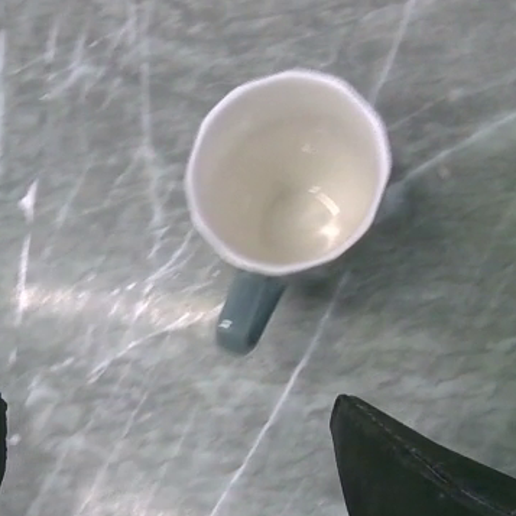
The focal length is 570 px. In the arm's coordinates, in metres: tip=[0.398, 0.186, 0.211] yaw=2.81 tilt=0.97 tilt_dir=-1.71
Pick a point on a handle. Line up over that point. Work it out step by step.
Handle: at (253, 297)
Going straight down, the gripper lands at: (272, 390)
Offset right in the image ~ 0.007 m (as if seen from straight overhead; perspective puts the point's pixel left of the landing spot)
Offset up in the image ~ 0.042 m
Image right, in the arm's axes = (cos(yaw), sin(yaw)) = (cos(2.81), sin(2.81)) = (-0.946, 0.326)
Image up, in the arm's axes = (-sin(yaw), cos(yaw)) = (-0.326, -0.946)
Move = offset right * image right + offset up * image up = 0.007 * (-0.946, 0.326) + 0.042 * (-0.326, -0.946) = (-0.020, -0.037) m
Target = tip + move = (0.398, 0.186) + (-0.020, -0.037) = (0.378, 0.149) m
Length of the move = sqrt((-0.020)**2 + (-0.037)**2) = 0.042 m
Lined up to begin with (within 0.02 m)? 0.042 >= 0.02, so no
